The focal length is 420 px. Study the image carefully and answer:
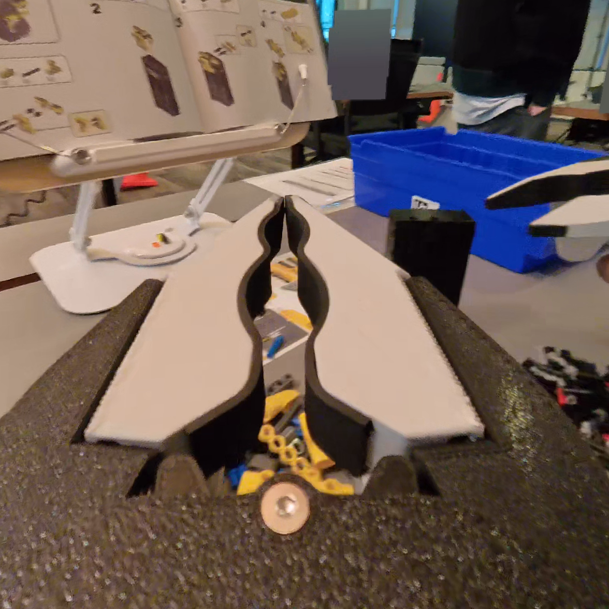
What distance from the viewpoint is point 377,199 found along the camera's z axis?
1.894 ft

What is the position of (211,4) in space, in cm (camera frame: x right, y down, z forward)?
(-8.2, -26.6, 32.9)

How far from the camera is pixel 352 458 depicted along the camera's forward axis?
0.08 m

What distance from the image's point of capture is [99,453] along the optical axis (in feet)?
0.21

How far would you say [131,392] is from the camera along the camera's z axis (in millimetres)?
72

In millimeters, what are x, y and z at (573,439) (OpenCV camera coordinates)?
(41, 20, 69)

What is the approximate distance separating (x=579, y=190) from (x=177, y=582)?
26.5 cm

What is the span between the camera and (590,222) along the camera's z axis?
0.616 feet

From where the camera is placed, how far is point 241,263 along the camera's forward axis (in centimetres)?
10.0

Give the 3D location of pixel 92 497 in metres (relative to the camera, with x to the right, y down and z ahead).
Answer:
(-0.029, 0.025, 0.060)

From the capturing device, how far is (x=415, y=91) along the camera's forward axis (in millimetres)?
2656

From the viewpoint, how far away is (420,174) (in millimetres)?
495

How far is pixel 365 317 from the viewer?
3.45 inches
